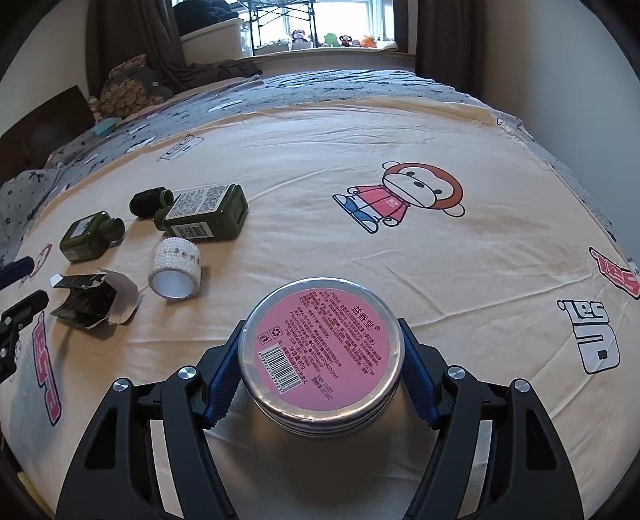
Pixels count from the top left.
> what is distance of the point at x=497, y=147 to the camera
It's roughly 254 millimeters from the lens.
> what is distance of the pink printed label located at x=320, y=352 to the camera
It's roughly 87 millimeters from the lens.
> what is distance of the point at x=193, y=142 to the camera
It's roughly 334 millimeters from the lens.
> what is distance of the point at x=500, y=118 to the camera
It's roughly 317 millimeters from the lens.
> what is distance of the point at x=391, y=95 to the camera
It's roughly 398 millimeters from the lens.
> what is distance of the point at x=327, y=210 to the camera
It's roughly 186 millimeters from the lens.
